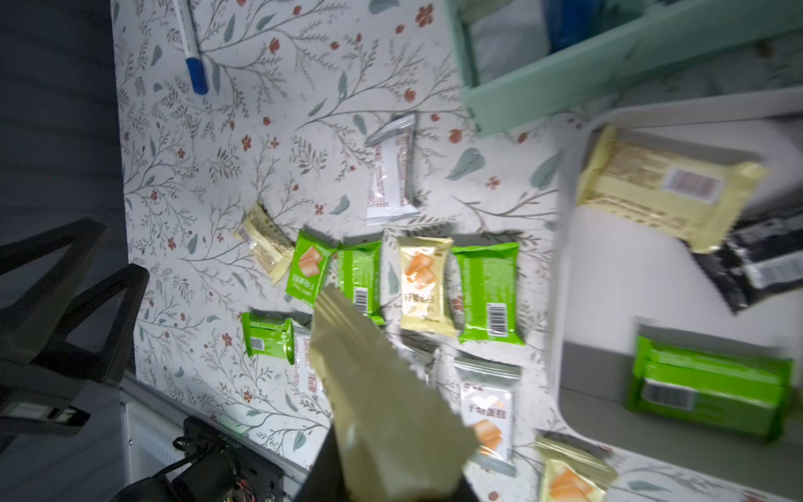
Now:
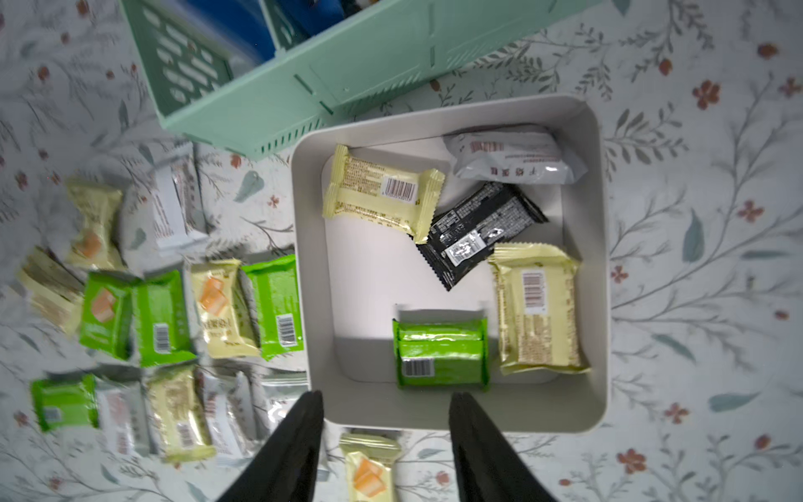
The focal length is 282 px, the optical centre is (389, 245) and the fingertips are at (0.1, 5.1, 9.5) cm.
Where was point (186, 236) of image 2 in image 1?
[399, 209]
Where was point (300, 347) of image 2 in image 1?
[507, 340]
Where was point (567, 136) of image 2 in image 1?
out of view
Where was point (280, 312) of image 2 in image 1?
[492, 299]
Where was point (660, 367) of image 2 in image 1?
out of view
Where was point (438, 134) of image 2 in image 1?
[761, 116]
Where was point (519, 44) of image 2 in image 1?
out of view
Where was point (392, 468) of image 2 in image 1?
[606, 491]
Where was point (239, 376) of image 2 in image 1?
[435, 353]
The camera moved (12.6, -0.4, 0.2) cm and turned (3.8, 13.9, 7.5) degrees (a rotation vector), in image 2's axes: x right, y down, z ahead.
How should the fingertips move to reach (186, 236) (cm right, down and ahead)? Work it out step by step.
Same point in image 1: (399, 209)
Lens distortion: small
Corrected for the turn = (399, 209) rotated by (-3.8, -13.9, -7.5) degrees = (326, 231)
Parallax in x = 326 - 186 = 140 px
Pixels from centre = 326 - 389 = -63 px
Depth = (focal length × move right - pixels from centre × move ahead) / parallax = (282 × 12.6 - (-63) × 0.2) / 140 = (3553.2 - (-12.6)) / 140 = 3565.8 / 140 = 25.5 cm
Right of the camera = (x - centre x) × depth / focal length = (186 - 389) × 25.5 / 282 = -18.4 cm
Down from the camera = (y - centre y) × depth / focal length = (236 - 245) × 25.5 / 282 = -0.8 cm
From the fingertips = (right, down, depth) - fingertips = (-18.4, -0.8, 25.5) - (0.1, 5.1, 9.5) = (-18.5, -5.9, 16.0) cm
Would the fingertips close on that exact spot? no
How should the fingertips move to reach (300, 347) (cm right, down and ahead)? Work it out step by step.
Same point in image 1: (507, 340)
Lens distortion: small
Corrected for the turn = (507, 340) rotated by (-3.8, -13.9, -7.5) degrees = (446, 342)
Parallax in x = 446 - 300 = 146 px
Pixels from centre = 446 - 389 = 57 px
Depth = (focal length × move right - pixels from centre × move ahead) / parallax = (282 × 12.6 - 57 × 0.2) / 146 = (3553.2 - 11.4) / 146 = 3541.8 / 146 = 24.3 cm
Right of the camera ≈ -7.7 cm
Down from the camera ≈ 8.2 cm
From the fingertips = (right, down, depth) - fingertips = (-7.7, 8.2, 24.3) - (0.1, 5.1, 9.5) = (-7.8, 3.1, 14.8) cm
Would the fingertips close on that exact spot? no
